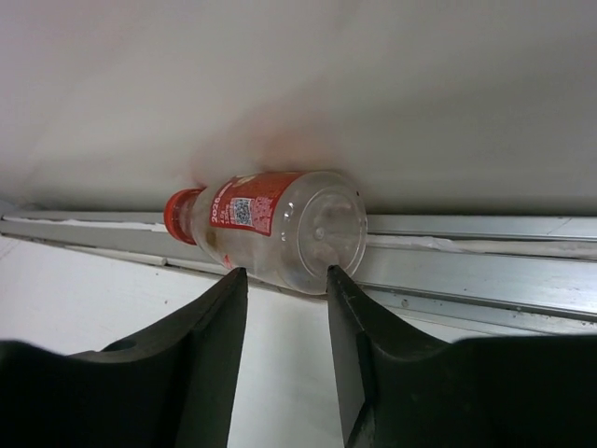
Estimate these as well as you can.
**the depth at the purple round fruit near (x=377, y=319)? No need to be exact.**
I can't find the purple round fruit in this picture.

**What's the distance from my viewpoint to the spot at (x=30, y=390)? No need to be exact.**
4 cm

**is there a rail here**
yep

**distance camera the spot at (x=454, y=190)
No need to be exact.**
17 cm

